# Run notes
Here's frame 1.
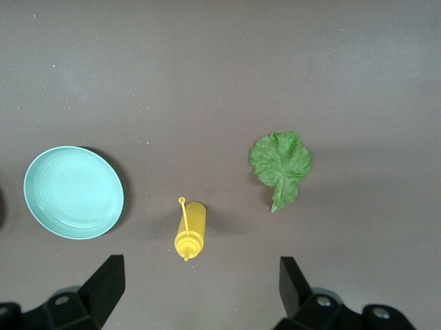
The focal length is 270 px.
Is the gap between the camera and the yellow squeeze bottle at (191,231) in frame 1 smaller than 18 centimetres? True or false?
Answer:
false
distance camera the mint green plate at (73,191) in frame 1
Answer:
55.3 centimetres from the camera.
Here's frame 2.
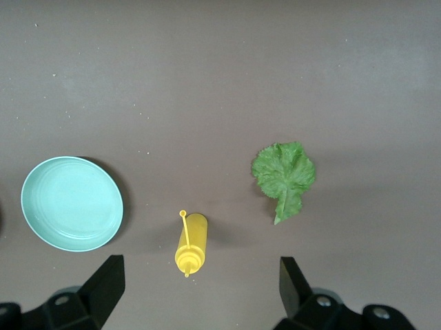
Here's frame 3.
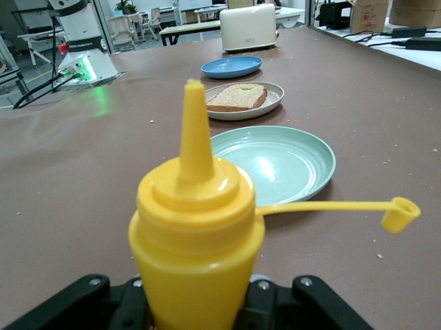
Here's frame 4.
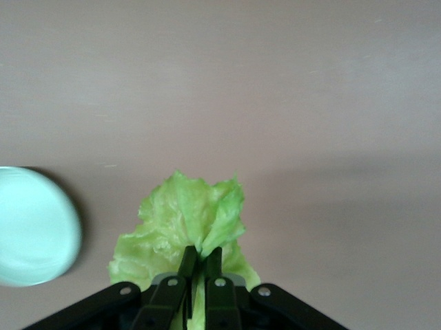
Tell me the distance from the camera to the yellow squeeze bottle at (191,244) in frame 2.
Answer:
The depth is 42.2 centimetres.
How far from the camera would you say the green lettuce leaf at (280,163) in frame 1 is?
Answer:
About 53.9 centimetres from the camera.
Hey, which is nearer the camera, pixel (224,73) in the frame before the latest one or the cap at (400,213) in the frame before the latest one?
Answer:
It's the cap at (400,213) in the frame before the latest one.
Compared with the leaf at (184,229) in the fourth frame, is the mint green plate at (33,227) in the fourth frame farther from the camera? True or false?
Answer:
true
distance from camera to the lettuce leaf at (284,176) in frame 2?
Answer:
52.7 centimetres from the camera.
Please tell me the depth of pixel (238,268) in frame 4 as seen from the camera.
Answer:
It's roughly 16.8 centimetres from the lens.
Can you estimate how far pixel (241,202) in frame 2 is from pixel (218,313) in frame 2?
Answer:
roughly 27.4 centimetres
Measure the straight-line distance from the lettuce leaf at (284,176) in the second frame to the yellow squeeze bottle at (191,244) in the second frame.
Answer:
I get 22.7 centimetres.
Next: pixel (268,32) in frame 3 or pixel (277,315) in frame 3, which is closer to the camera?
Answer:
Pixel (277,315) in frame 3 is nearer.
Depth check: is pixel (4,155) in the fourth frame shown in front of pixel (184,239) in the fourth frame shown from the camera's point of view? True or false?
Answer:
false
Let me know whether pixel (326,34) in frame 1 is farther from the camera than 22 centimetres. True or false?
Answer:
true
